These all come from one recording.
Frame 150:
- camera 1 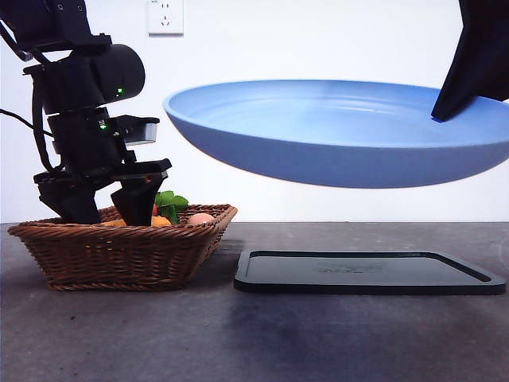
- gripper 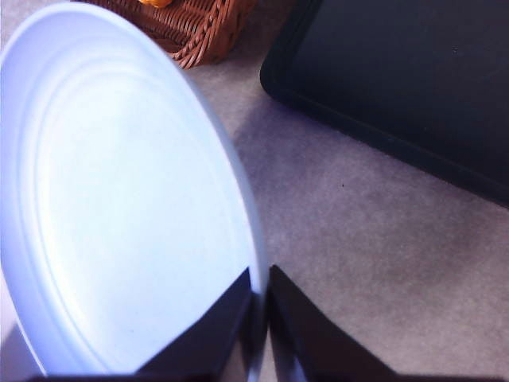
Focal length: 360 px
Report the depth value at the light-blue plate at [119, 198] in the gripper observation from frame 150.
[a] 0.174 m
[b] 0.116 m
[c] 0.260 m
[a] 0.174 m
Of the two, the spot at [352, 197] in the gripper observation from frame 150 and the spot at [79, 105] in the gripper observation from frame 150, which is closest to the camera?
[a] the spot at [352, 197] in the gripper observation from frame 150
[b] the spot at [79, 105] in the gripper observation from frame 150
[b] the spot at [79, 105] in the gripper observation from frame 150
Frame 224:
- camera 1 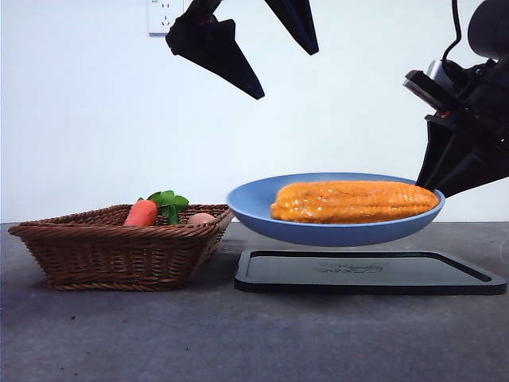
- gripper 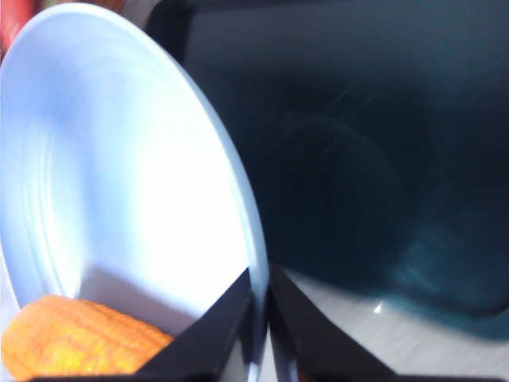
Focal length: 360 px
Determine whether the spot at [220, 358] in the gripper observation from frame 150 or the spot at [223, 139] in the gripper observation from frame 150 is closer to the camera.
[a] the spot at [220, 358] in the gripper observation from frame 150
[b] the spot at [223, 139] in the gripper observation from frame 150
[a] the spot at [220, 358] in the gripper observation from frame 150
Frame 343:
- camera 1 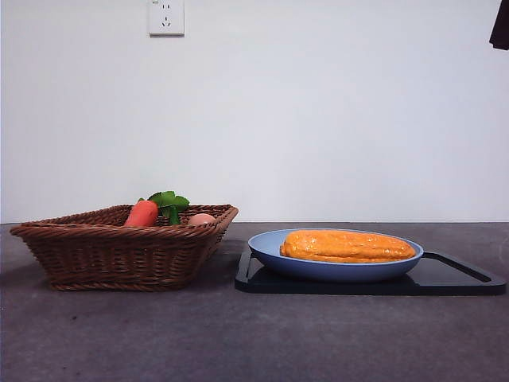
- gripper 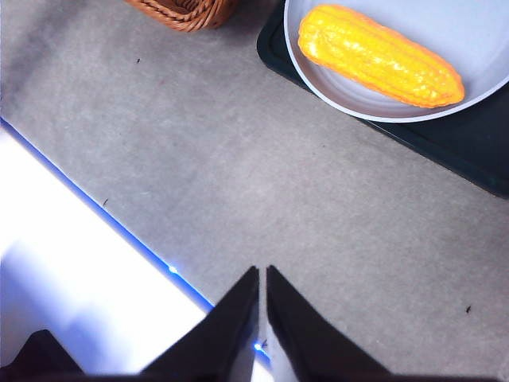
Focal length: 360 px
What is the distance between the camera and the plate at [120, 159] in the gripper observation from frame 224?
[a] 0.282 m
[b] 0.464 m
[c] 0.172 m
[c] 0.172 m
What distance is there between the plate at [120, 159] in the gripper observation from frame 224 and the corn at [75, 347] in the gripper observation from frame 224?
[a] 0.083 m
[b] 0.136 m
[a] 0.083 m
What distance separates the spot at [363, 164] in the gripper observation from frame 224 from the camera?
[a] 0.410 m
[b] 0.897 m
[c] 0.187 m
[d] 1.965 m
[c] 0.187 m
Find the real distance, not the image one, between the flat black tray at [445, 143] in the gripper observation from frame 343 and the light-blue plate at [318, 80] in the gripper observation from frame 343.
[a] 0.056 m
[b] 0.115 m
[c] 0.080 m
[b] 0.115 m
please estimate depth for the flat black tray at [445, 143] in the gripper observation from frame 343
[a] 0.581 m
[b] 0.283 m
[b] 0.283 m
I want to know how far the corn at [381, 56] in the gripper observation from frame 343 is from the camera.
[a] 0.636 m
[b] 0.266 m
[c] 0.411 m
[b] 0.266 m
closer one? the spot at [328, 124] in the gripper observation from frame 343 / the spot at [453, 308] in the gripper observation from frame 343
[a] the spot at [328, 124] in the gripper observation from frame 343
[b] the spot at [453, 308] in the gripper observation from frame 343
[b] the spot at [453, 308] in the gripper observation from frame 343
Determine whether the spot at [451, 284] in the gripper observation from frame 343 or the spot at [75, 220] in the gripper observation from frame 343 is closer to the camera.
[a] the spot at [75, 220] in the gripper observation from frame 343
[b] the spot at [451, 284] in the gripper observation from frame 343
[b] the spot at [451, 284] in the gripper observation from frame 343
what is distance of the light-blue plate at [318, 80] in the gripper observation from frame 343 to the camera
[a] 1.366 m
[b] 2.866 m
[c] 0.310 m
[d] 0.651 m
[c] 0.310 m
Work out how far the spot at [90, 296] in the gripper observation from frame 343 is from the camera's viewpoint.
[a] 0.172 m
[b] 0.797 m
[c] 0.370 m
[c] 0.370 m
